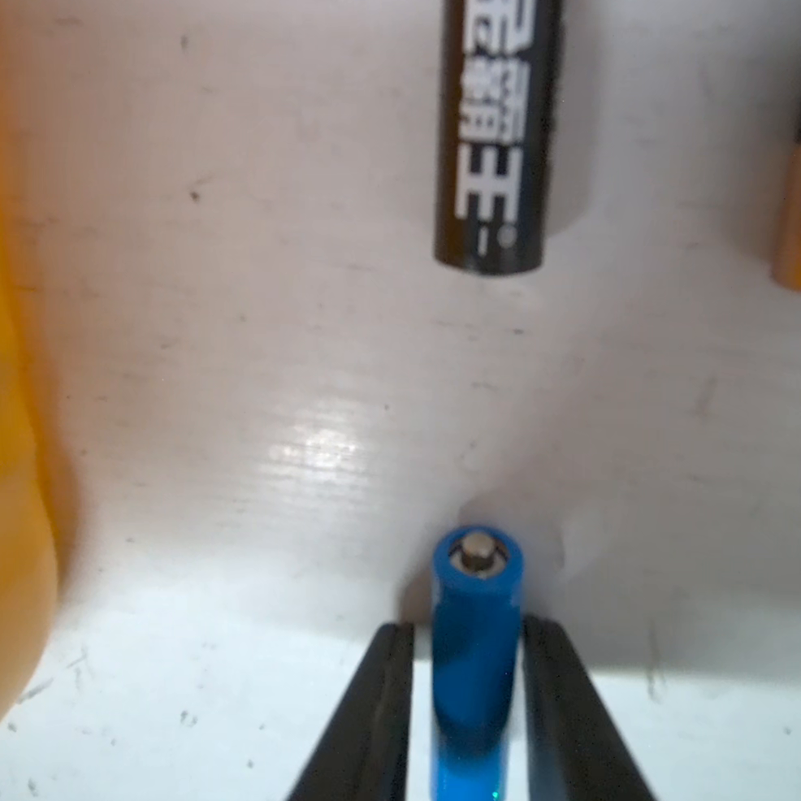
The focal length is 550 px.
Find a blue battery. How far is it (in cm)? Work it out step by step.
Pixel: (480, 561)
Opposite edges: (433, 677), (513, 677)
Size in the image = 513 − 433 = 80 px
Real size ≈ 1.2 cm
Depth = focal length × real size ÷ size in the image = 550 × 1.2 ÷ 80 = 8.2 cm
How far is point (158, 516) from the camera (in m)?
0.092
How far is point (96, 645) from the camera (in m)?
0.103
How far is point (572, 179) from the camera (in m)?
0.070
